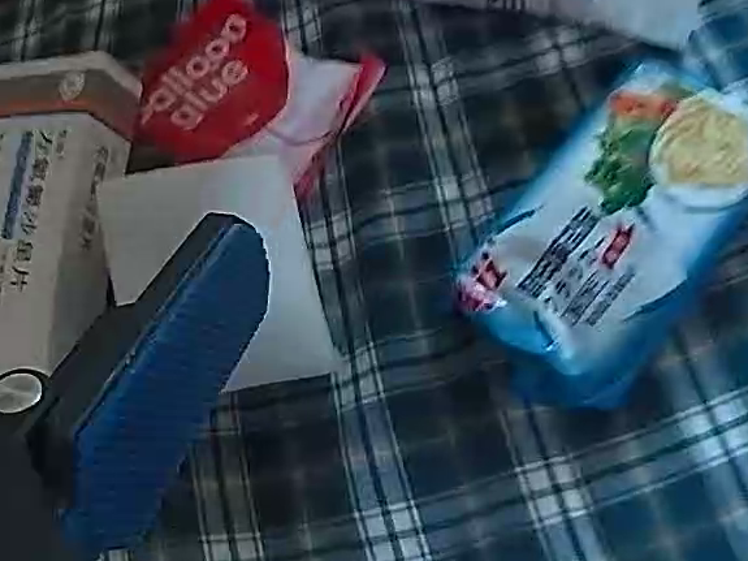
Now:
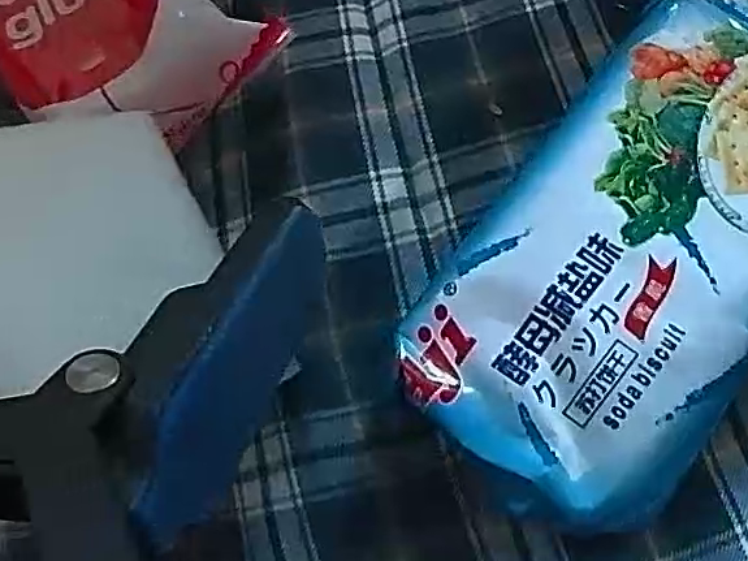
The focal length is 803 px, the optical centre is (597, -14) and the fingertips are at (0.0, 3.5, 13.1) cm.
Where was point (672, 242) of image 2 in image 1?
[632, 213]
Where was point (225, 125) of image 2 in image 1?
[328, 153]
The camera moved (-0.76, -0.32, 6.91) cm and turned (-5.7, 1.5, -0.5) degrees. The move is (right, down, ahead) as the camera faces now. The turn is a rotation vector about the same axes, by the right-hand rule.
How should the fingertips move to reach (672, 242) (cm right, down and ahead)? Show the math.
Match in image 1: (632, 213)
Lens distortion: small
Without the rotation = (632, 213) rotated by (5.7, -1.5, 0.5) degrees = (609, 129)
Shift in y = 129 − 242 = -113 px
Pixels from centre = 129 − (-14) = 143 px
Depth = (focal length × move down − pixels from centre × move ahead) / shift = (803 × (-0.32) − 143 × 6.91) / (-113) = (-256.96 − 988.13) / (-113) = -1245.09 / (-113) = 11.0 cm
Right of the camera = (x − centre x) × depth / focal length = (672 − 597) × 11.0 / 803 = 1.0 cm
Down from the camera = (y − centre y) × depth / focal length = (242 − (-14)) × 11.0 / 803 = 3.5 cm
Offset = (right, down, depth) − fingertips = (1.0, 3.5, 11.0) − (0.0, 3.5, 13.1) = (1.0, 0.0, -2.1) cm
Between the fingers? yes
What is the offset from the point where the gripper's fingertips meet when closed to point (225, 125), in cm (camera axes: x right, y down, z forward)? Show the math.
Match in image 1: (328, 153)
Lens distortion: too large to triangulate
Estimated depth ≈ 14.4 cm
Right of the camera ≈ -7.3 cm
Down from the camera ≈ 2.7 cm
Offset = (right, down, depth) − fingertips = (-7.3, 2.7, 14.4) − (0.0, 3.5, 13.1) = (-7.3, -0.8, 1.3) cm
Between the fingers? no
